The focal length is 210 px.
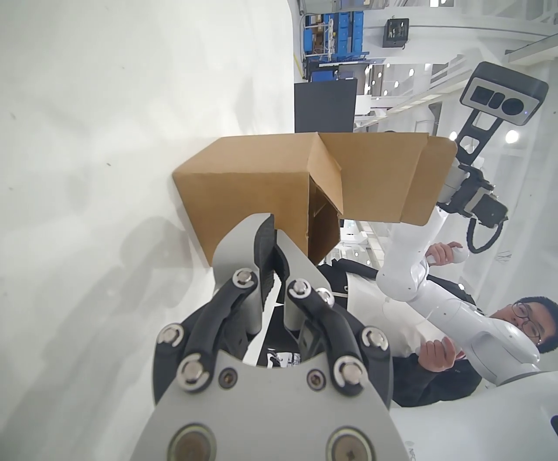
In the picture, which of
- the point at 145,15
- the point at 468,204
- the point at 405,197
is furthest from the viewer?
the point at 468,204

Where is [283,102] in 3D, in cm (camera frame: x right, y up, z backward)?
(2.2, 26.3, -41.2)

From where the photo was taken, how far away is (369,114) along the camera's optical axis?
667.8 centimetres

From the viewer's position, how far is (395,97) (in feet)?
19.80

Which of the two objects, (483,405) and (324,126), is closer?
(483,405)

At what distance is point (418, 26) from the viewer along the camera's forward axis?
4.65 m

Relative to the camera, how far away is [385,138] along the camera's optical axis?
152 millimetres

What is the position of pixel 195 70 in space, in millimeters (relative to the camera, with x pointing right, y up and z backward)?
(-53, 112, -138)

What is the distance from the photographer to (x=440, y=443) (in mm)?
280

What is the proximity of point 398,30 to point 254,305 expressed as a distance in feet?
25.84

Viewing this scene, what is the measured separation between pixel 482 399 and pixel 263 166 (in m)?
0.54

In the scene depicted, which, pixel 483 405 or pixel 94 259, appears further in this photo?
pixel 483 405

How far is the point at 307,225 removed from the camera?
0.12 metres

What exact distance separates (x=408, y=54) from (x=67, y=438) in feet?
25.70

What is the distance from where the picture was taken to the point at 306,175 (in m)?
0.11

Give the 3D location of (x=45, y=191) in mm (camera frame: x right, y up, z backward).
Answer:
(-76, 14, -64)

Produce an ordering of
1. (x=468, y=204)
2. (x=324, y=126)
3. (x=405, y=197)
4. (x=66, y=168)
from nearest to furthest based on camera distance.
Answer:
(x=66, y=168) → (x=405, y=197) → (x=468, y=204) → (x=324, y=126)

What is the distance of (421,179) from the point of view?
15.8 cm

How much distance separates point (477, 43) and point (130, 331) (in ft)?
26.29

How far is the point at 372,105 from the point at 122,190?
818.8 cm

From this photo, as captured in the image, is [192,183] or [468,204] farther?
[468,204]

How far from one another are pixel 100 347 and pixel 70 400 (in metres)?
0.02

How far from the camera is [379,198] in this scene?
17.8cm
